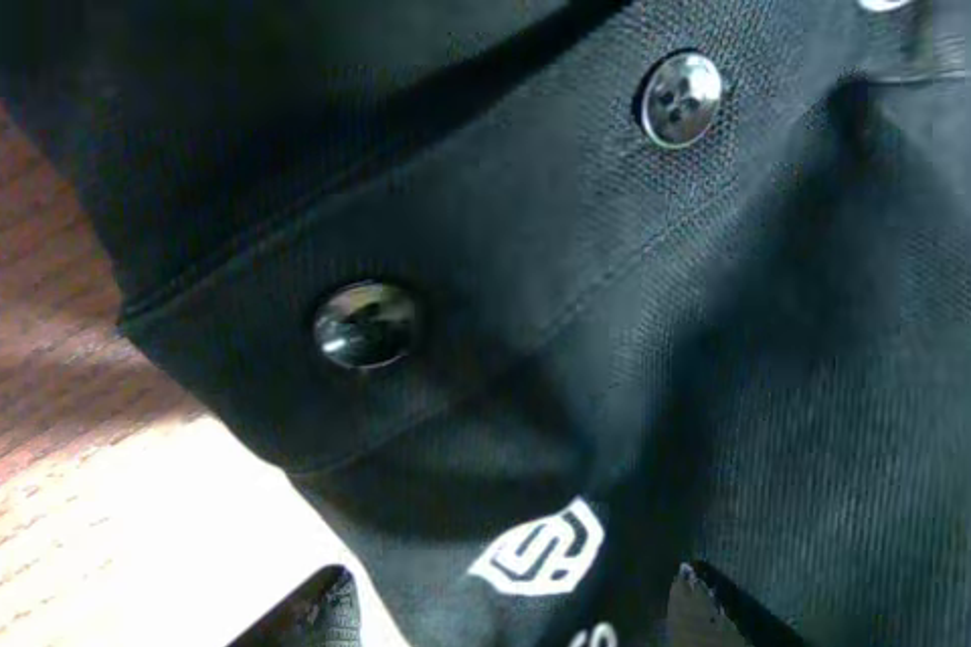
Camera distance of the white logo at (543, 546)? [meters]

0.102 m

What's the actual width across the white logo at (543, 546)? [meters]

0.020 m

